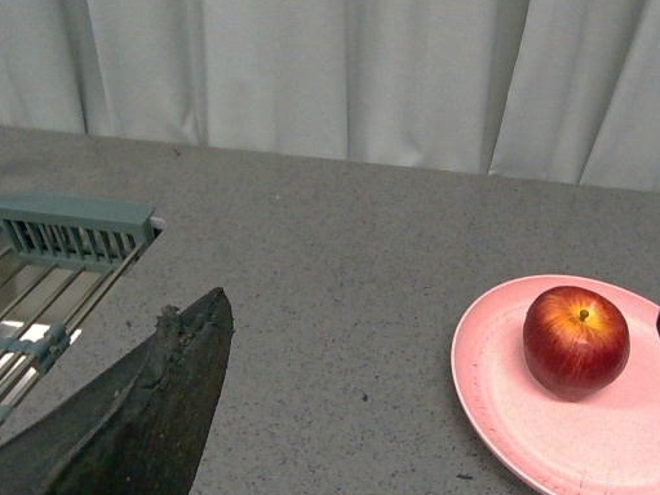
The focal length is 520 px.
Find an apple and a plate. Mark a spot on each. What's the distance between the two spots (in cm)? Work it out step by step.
Apple: at (576, 332), depth ≈ 37.5 cm
Plate: at (610, 451), depth ≈ 37.5 cm
Offset across the image ≈ 9.1 cm
Depth offset = 37.5 − 37.5 = 0.0 cm
Distance = √(offset across the image² + depth offset²) = √(9.1² + 0.0²) = 9.1 cm
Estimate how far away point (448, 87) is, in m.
0.663
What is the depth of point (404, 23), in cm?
63.0
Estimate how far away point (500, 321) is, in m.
0.467
